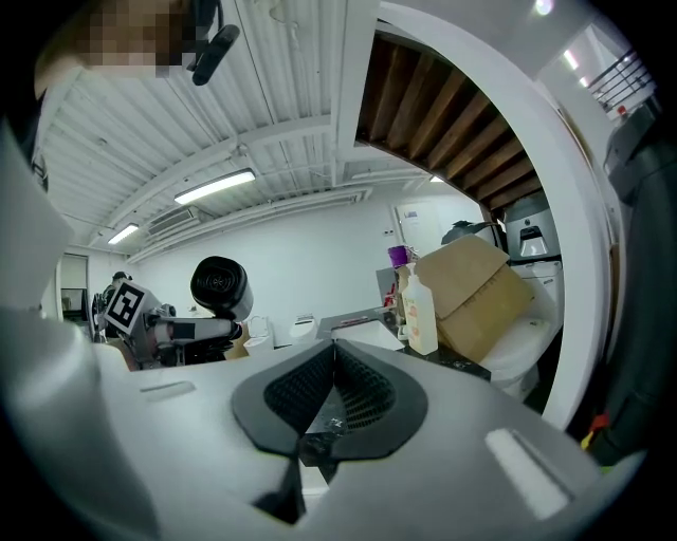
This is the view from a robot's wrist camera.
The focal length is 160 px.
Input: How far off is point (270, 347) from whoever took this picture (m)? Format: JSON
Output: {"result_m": 2.52}
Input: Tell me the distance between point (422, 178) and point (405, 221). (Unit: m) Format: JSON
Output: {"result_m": 0.95}
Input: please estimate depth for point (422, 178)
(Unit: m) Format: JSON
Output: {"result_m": 2.71}
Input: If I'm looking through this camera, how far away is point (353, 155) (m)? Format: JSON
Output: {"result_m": 1.94}
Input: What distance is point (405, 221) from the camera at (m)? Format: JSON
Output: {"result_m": 3.18}
